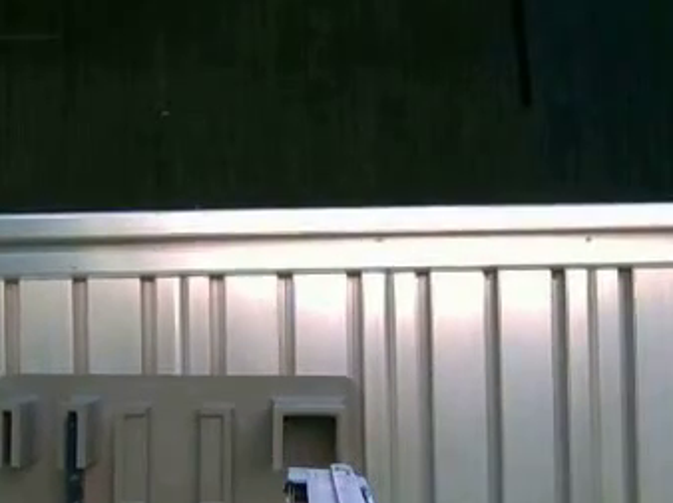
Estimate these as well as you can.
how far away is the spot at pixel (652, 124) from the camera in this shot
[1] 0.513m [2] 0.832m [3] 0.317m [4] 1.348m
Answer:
4
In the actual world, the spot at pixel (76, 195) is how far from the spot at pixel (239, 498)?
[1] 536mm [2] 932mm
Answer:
2
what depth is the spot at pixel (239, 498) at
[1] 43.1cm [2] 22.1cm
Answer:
1
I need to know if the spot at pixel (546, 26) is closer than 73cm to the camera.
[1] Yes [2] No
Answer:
2
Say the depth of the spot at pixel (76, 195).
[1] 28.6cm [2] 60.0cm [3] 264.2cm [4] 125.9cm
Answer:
4
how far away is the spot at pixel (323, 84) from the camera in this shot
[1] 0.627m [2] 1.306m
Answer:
2
